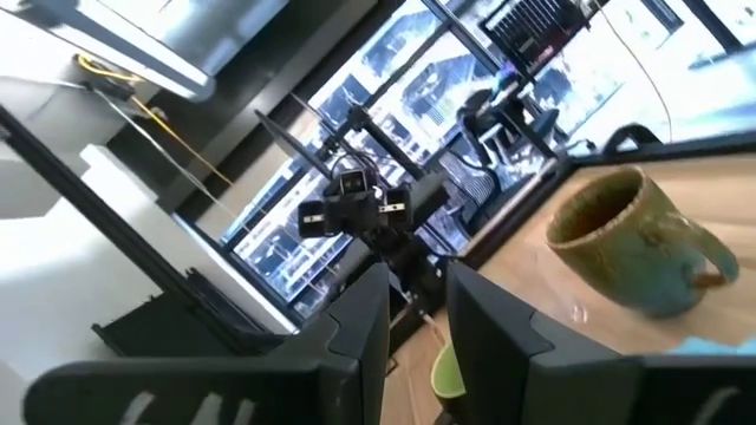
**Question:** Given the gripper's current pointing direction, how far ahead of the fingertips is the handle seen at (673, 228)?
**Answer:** 15.0 cm

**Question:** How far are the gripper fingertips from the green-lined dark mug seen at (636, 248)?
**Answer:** 26.1 cm

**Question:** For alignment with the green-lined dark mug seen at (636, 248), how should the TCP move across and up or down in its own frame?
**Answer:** Right 18.3 cm, down 7.3 cm

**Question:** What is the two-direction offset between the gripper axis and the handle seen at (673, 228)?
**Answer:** Right 19.0 cm, down 4.7 cm

